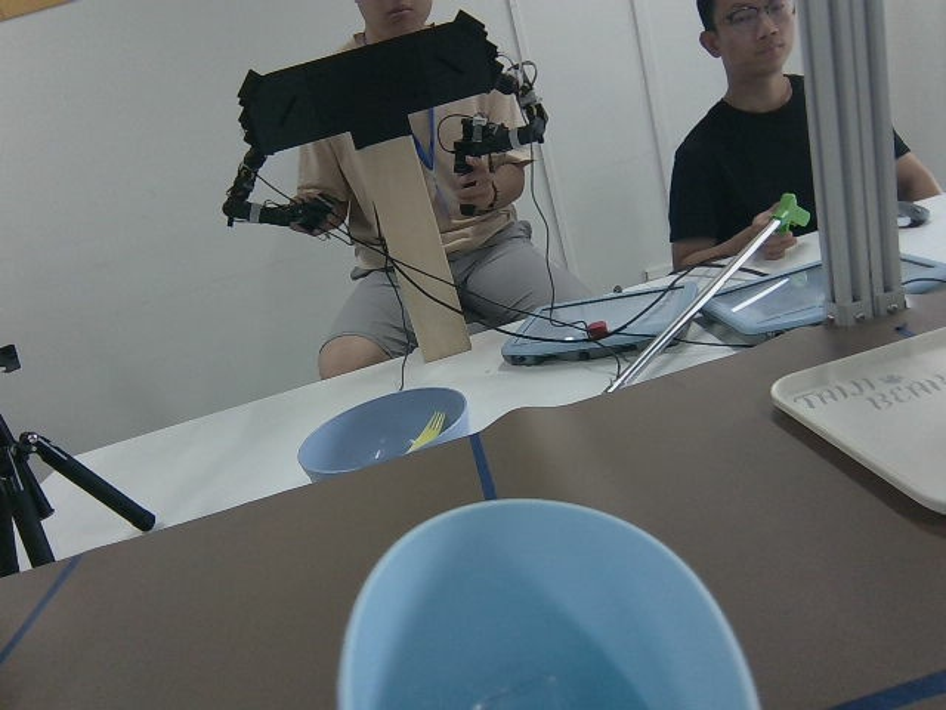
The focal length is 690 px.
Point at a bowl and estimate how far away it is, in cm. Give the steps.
Pixel: (373, 432)
Edge pixels: (298, 456), (465, 402)
Span in the image = √((465 - 298)² + (456 - 402)²) = 176 px
Physical span ≈ 19.5 cm
Depth = focal length · physical span / span in the image = 690 · 19.5 / 176 = 76.4 cm
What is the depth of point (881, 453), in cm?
45.7
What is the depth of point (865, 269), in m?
0.634
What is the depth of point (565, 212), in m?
2.527
